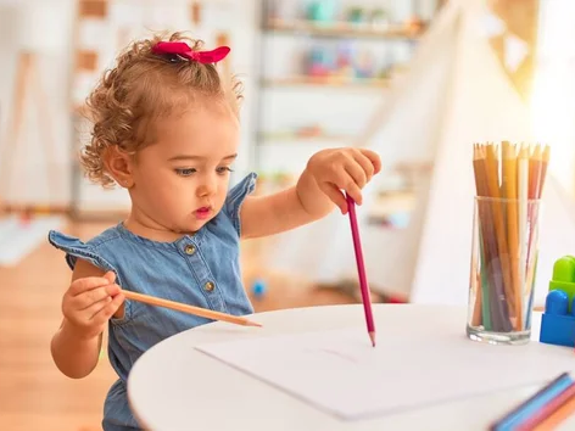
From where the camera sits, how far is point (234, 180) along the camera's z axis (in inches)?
201

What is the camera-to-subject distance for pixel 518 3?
9.90 feet

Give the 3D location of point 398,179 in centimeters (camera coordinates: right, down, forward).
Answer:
(41, -13, 307)

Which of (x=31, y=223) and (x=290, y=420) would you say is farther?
(x=31, y=223)

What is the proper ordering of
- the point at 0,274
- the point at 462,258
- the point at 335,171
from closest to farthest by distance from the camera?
the point at 335,171 < the point at 462,258 < the point at 0,274

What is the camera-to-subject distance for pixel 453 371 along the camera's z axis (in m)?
0.61

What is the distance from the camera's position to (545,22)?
12.6ft

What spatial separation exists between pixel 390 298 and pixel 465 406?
216cm

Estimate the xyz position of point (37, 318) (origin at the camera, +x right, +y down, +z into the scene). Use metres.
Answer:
(-0.76, 0.31, 2.59)

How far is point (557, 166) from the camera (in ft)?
11.9

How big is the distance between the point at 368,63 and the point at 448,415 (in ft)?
16.5

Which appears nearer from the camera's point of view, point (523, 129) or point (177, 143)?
point (177, 143)

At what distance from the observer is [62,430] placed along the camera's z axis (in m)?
1.65

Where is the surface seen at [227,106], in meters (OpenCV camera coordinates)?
(-0.07, -0.12, 0.92)

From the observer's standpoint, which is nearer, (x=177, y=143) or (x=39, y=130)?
(x=177, y=143)

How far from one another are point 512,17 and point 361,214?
2.75 ft

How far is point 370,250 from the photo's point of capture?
9.12ft

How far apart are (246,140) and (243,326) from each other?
4.73 m

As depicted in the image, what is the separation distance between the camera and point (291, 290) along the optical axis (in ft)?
9.85

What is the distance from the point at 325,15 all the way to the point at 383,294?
302 cm

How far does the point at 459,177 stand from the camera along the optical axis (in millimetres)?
2489

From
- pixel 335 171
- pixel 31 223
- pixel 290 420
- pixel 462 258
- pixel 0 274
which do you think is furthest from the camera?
pixel 31 223

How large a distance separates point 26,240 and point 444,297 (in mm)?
2441
